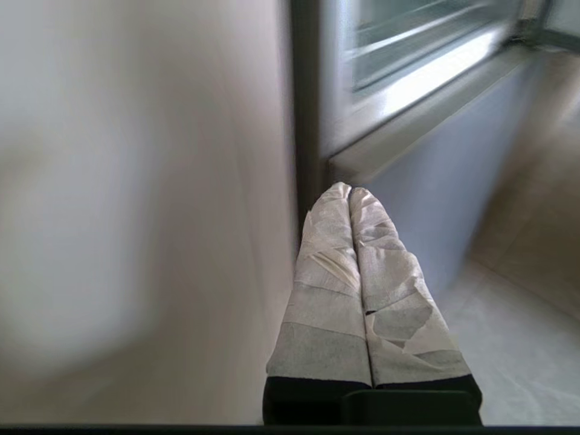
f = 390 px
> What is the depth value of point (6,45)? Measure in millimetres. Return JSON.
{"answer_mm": 237}
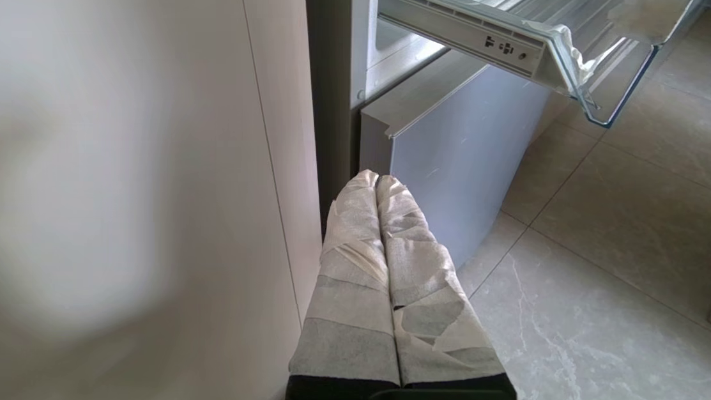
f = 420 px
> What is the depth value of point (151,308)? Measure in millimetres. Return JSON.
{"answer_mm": 422}
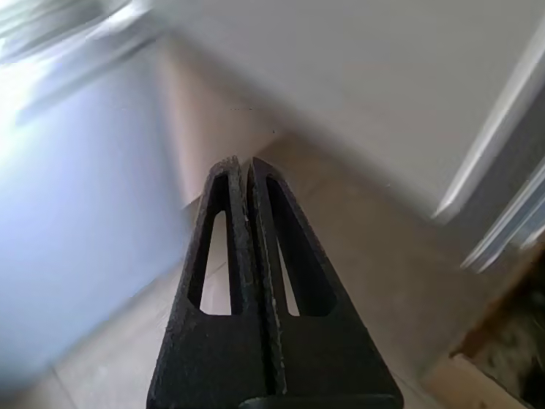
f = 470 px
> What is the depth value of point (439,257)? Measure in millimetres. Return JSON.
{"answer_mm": 1330}
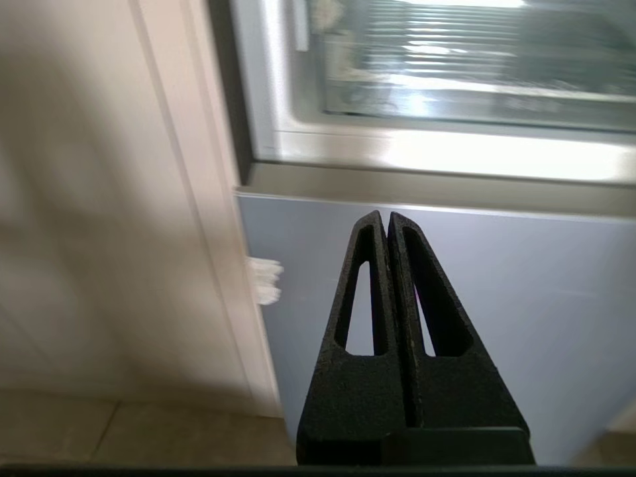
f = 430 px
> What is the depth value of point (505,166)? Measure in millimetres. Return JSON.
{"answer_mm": 501}
